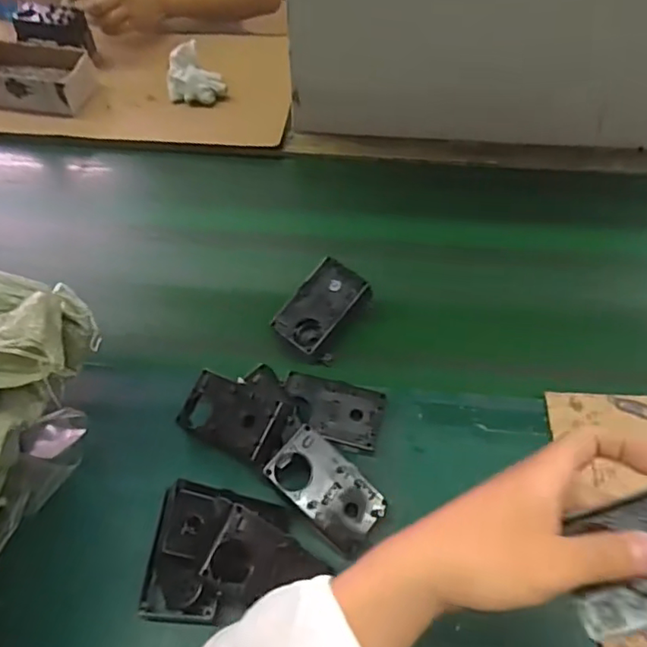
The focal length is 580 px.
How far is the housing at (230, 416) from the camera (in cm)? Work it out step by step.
Endpoints: (197, 380), (292, 433)
Physical size ≈ 10.0 cm
Size in the image = √((292 - 197)² + (433 - 380)²) = 109 px
Distance = focal length · physical size / size in the image = 580 · 10.0 / 109 = 53.2 cm
